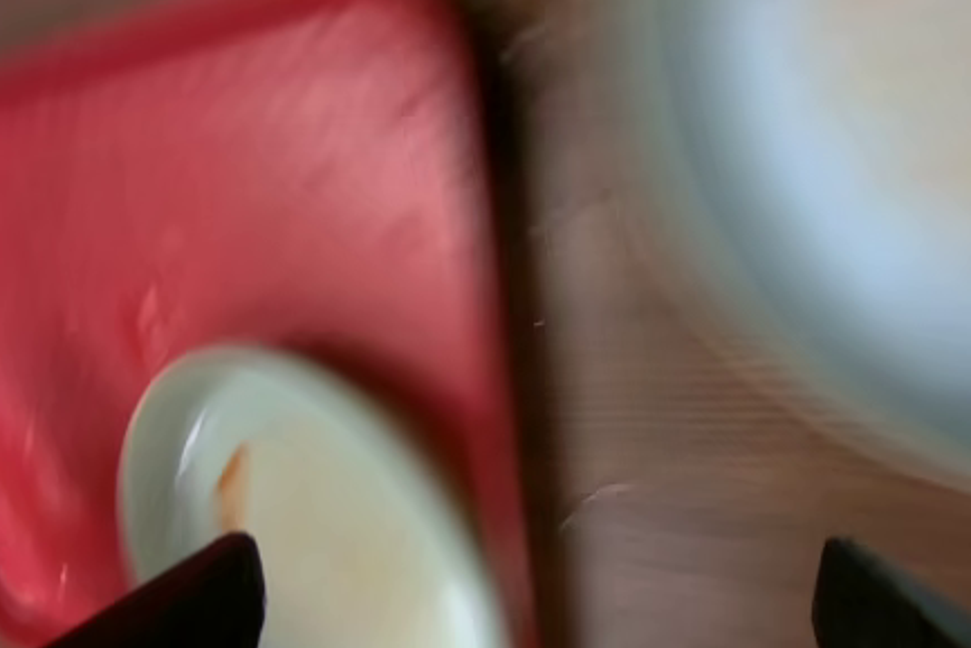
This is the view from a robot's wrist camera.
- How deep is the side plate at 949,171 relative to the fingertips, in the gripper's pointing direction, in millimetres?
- Roughly 70 millimetres
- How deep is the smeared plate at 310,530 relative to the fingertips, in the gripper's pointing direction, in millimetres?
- Roughly 131 millimetres
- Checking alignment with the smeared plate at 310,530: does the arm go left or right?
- Left
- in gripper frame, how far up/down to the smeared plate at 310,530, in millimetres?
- Down: 112 millimetres
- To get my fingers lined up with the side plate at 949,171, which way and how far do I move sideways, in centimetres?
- Right: 8.1 centimetres
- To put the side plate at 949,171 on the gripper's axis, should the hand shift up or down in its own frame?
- Up
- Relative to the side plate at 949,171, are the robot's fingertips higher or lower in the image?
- Lower
